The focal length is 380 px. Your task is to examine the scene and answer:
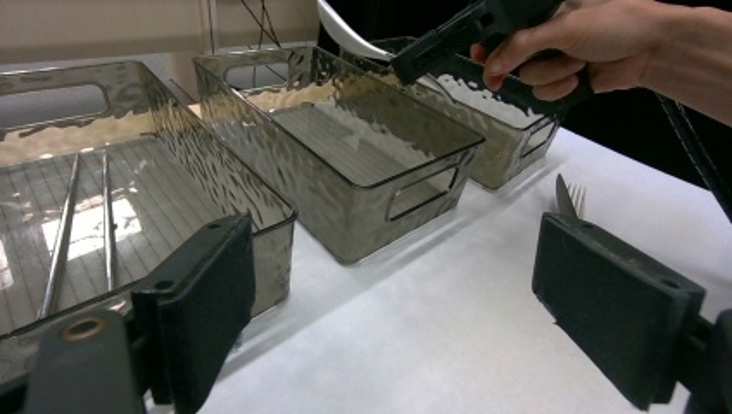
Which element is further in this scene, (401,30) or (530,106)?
(401,30)

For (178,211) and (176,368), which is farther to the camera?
(178,211)

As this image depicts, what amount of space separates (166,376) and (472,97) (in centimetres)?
54.3

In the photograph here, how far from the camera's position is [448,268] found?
30.6 cm

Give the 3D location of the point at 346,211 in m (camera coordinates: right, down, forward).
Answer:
(-0.014, 0.003, 0.260)

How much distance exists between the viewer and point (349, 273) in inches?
11.26

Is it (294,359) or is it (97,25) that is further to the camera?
(97,25)

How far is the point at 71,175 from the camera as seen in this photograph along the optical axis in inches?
12.56

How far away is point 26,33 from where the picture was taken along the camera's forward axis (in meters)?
0.96

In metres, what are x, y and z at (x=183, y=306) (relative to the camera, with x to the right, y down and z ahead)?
(-0.031, 0.017, 0.063)

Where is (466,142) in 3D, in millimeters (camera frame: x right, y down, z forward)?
(93, -60, 344)

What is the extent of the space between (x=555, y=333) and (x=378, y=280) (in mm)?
134

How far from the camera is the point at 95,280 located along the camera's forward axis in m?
0.24

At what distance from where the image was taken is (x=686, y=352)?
6.1 cm

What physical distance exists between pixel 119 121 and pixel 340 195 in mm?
255

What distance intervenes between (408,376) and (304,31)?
154.0cm

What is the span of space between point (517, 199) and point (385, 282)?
20.1 centimetres

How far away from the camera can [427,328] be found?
258 mm

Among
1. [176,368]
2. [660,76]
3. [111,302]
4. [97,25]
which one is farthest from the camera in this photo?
[97,25]

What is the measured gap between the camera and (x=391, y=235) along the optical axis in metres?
0.31

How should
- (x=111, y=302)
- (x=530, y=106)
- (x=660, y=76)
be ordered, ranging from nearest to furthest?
(x=111, y=302) → (x=660, y=76) → (x=530, y=106)

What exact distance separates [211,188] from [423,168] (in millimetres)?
176

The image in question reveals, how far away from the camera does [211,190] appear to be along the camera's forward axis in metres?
0.31
